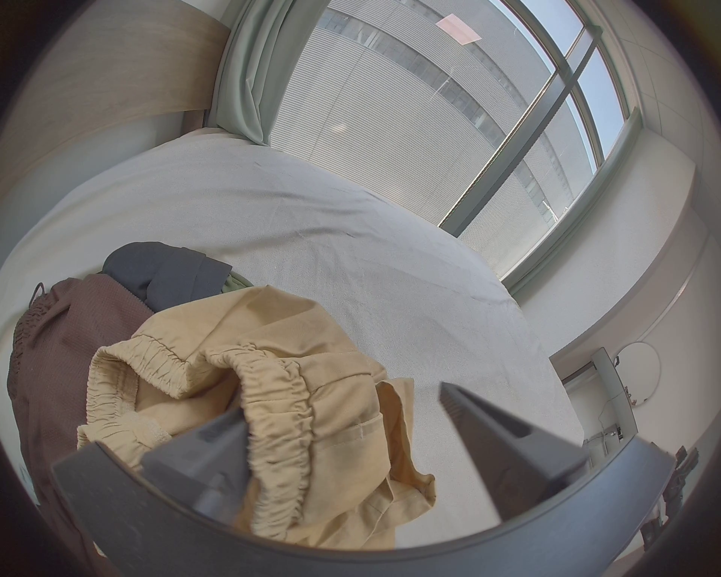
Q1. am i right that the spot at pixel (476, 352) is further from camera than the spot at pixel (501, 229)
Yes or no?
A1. no

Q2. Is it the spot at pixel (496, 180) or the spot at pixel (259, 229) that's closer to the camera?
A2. the spot at pixel (259, 229)

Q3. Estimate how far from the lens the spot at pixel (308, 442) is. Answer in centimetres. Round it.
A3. ~6 cm

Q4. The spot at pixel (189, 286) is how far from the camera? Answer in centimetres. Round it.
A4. ~15 cm

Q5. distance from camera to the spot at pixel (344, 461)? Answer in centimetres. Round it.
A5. ~7 cm

